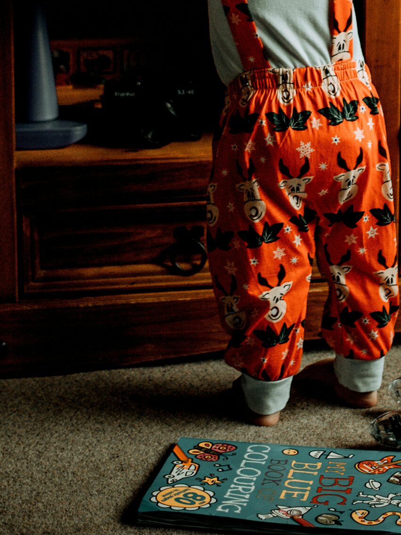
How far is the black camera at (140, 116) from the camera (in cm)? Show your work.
Edges: (92, 117), (202, 118)
True size ≈ 13.5 cm
Size in pixels = √((202 - 92)² + (118 - 117)²) = 110 px
Focal length ≈ 2760 px
Distance = focal length × true size / size in pixels = 2760 × 13.5 / 110 = 338.7 cm
